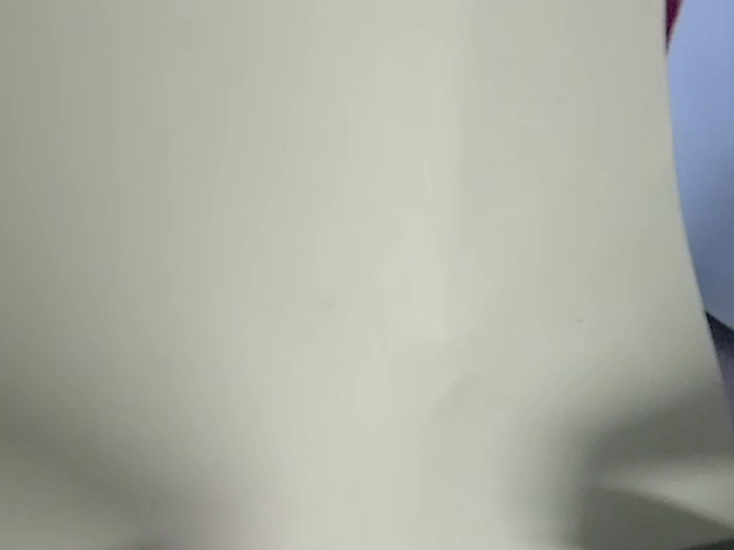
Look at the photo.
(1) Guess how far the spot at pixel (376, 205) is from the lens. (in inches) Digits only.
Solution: 4.5
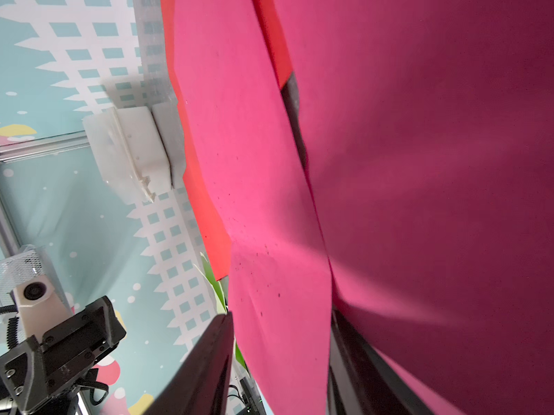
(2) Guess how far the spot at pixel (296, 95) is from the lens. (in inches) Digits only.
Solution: 2.7
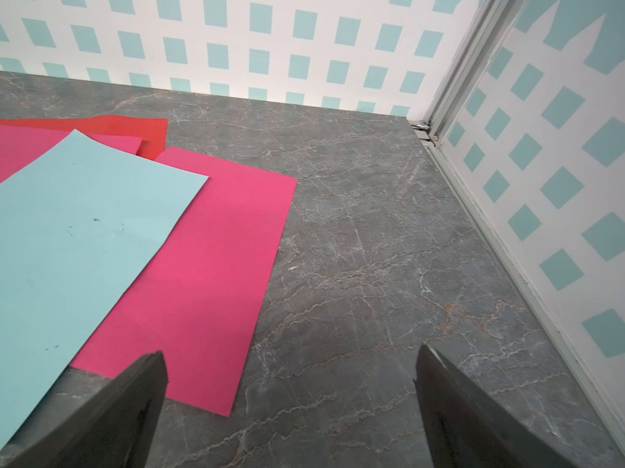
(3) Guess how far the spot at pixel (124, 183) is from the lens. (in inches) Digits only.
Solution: 9.1
